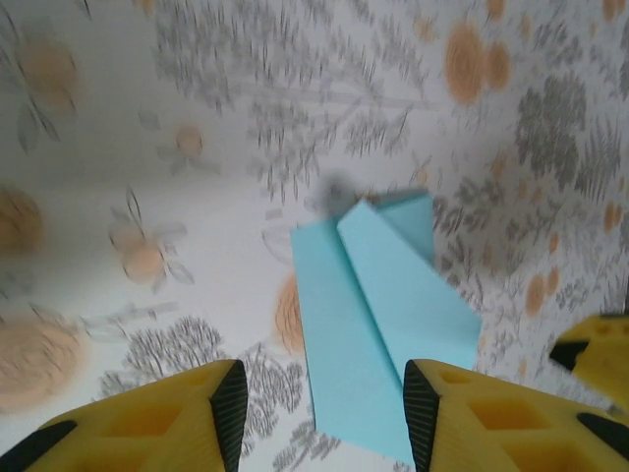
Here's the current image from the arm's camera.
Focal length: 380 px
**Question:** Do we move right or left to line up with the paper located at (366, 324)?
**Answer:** Right.

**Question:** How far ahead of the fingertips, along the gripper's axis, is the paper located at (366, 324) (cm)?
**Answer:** About 9.1 cm.

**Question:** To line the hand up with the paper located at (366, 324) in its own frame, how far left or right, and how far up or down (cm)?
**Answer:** Right 2.3 cm and down 5.6 cm.

